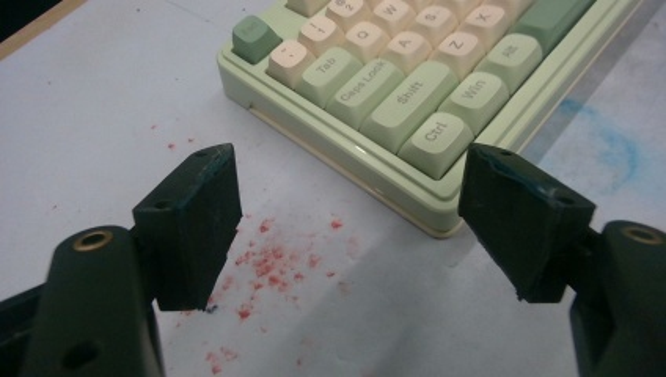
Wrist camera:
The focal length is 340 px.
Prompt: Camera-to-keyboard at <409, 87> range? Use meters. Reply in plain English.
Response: About 0.131 m.

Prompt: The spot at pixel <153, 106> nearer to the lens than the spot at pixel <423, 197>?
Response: No

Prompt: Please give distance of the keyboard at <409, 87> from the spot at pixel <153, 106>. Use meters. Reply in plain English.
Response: About 0.163 m apart.

